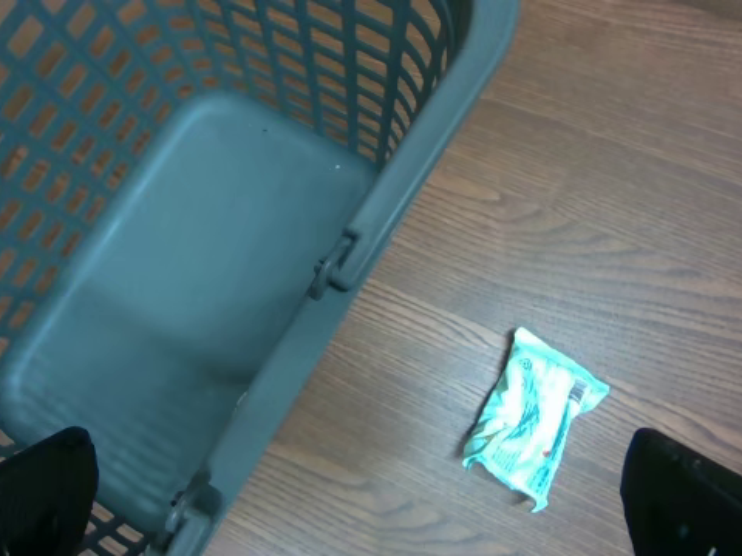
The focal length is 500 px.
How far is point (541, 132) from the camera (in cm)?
47.8
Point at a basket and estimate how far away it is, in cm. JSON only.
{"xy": [142, 162], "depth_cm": 46.6}
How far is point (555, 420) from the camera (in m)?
0.396
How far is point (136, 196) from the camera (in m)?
0.472
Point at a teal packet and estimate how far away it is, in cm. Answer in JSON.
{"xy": [544, 391], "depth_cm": 40.4}
